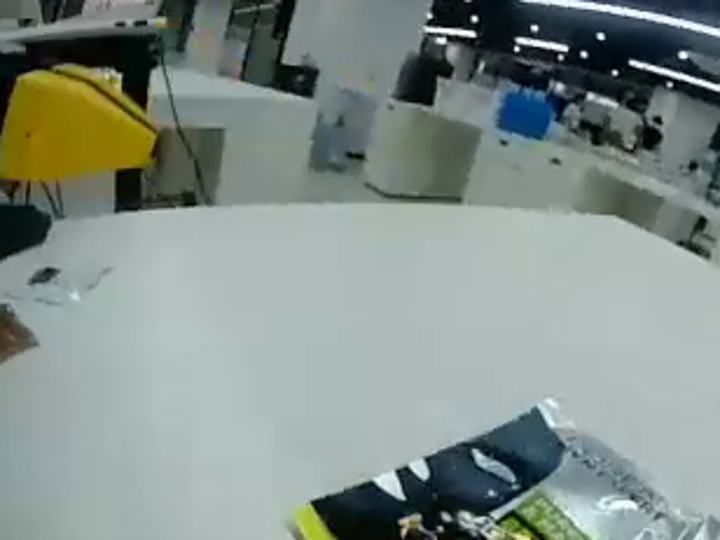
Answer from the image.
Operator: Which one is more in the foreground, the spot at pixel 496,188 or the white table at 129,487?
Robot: The white table at 129,487.
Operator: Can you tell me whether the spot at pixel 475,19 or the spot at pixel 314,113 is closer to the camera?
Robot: The spot at pixel 314,113.
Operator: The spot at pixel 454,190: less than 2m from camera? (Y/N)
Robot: N.
